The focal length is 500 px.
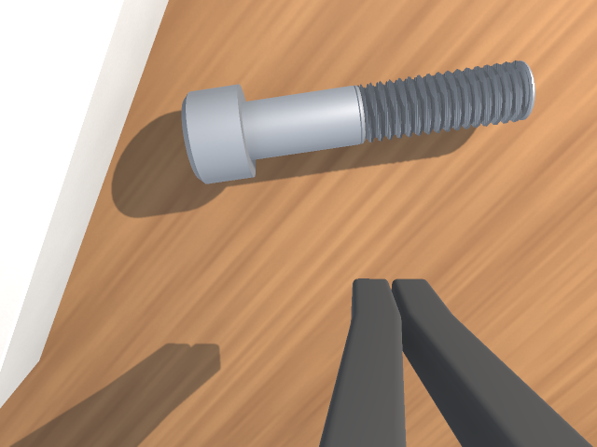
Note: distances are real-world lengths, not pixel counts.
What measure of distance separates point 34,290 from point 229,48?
10.4cm

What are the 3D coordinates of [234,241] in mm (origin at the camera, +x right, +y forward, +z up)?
(-25, 197, -7)

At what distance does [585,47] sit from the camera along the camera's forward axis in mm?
175

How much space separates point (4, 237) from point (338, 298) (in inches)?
4.79

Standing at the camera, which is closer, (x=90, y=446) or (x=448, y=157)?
(x=448, y=157)

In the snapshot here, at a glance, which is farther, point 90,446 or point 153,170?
point 90,446

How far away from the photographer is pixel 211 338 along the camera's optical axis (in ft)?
0.69

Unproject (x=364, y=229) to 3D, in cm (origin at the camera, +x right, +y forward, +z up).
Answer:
(2.6, 19.6, -0.2)

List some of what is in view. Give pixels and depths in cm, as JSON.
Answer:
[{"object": "bolt", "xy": [345, 115], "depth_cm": 15.7}]

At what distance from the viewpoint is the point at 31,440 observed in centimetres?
22.8

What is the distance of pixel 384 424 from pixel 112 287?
151mm

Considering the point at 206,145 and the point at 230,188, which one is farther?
the point at 230,188

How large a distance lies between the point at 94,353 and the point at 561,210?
0.20 meters

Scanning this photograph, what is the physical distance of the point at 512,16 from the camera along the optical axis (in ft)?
0.56

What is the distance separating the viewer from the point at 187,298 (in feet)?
0.67

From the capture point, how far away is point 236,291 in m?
0.20

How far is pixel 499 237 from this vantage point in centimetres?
19.8

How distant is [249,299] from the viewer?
0.20 metres
